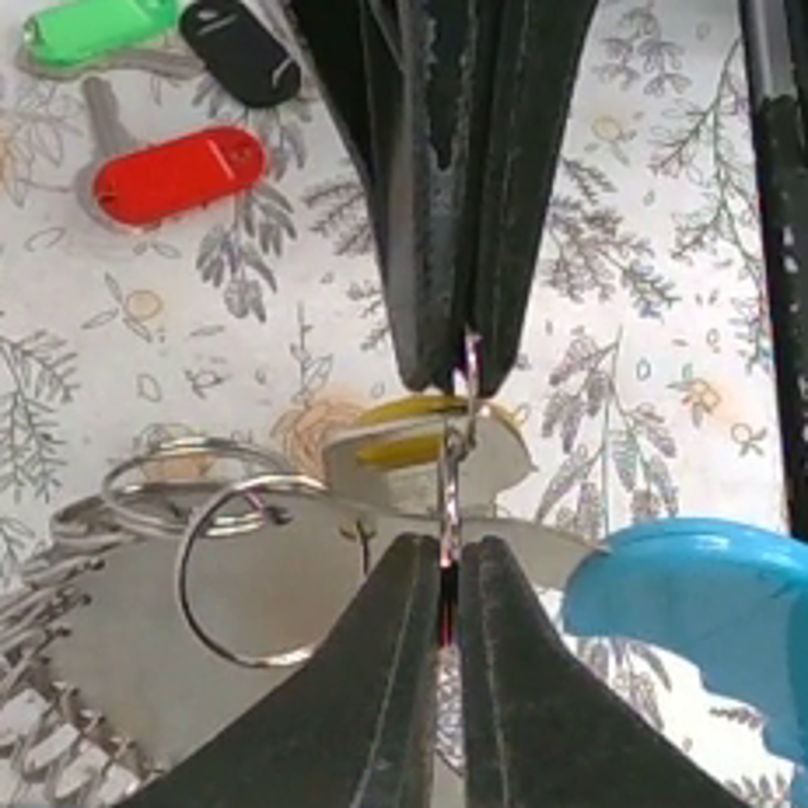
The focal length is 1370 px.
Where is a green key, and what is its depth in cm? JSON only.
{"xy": [68, 36], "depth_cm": 38.9}
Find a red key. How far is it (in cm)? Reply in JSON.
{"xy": [176, 176], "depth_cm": 36.6}
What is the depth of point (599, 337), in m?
0.361
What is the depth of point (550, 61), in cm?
14.0
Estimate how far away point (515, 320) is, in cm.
15.2
